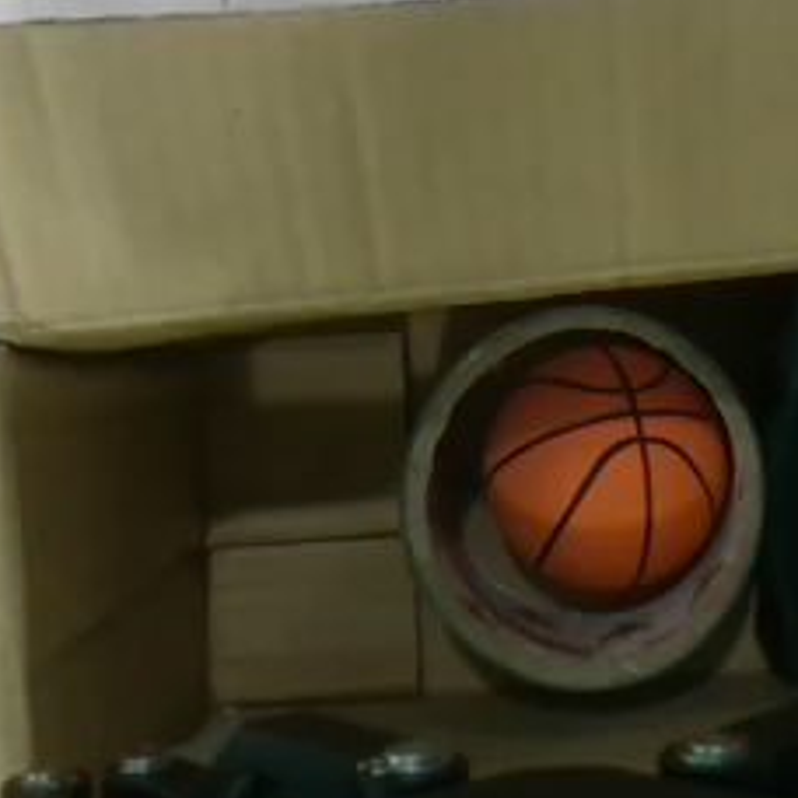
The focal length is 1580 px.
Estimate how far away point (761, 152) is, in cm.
27.1
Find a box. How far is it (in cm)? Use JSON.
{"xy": [47, 533], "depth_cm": 29.7}
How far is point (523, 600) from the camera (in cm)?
37.9
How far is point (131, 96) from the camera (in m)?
0.259
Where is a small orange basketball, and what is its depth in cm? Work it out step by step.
Location: (607, 435)
Opposite edges: (607, 344), (607, 596)
Apparent size = 596 - 344 = 252 px
Real size ≈ 6.0 cm
Depth = focal length * real size / apparent size = 1580 * 6.0 / 252 = 37.6 cm
